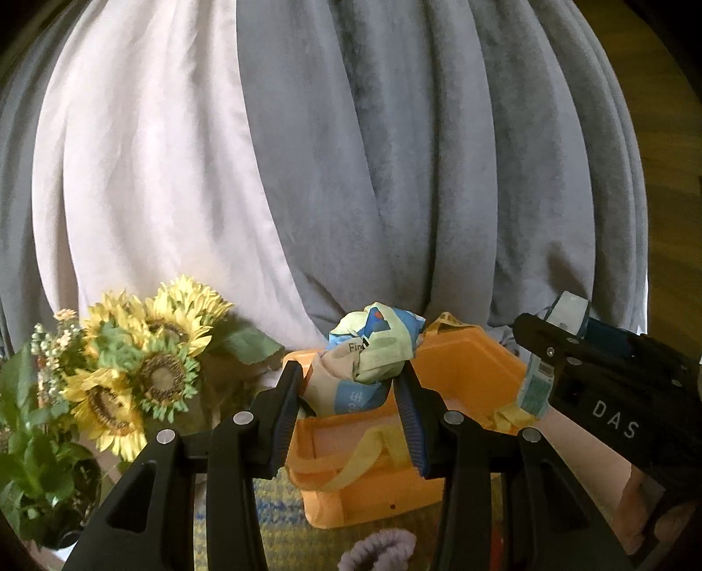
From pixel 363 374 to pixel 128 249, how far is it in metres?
0.378

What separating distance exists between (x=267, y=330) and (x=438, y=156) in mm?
358

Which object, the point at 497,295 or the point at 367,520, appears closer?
the point at 367,520

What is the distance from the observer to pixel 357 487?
214mm

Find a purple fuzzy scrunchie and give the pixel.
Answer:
[378, 550]

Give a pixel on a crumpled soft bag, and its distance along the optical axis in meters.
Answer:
[372, 347], 0.101 meters

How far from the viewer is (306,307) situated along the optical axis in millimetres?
466

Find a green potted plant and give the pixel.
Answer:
[30,460]

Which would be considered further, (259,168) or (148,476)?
(259,168)

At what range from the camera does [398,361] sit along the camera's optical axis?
100 mm

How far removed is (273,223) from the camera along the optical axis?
1.307ft

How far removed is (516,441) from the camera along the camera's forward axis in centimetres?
6.1

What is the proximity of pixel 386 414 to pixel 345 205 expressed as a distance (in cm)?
31.2

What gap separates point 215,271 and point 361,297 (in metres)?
0.204

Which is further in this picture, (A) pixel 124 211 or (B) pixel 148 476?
(A) pixel 124 211

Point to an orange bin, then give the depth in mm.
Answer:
(465,363), 385 mm

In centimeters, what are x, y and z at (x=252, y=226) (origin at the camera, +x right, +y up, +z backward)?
(-14.4, 10.8, -37.8)

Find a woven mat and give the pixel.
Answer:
(281, 528)

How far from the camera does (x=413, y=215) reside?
34.6 centimetres

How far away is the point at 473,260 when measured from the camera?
0.359m

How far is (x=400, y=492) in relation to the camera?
234mm

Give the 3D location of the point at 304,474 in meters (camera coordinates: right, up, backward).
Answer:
(-0.034, -0.137, -0.177)
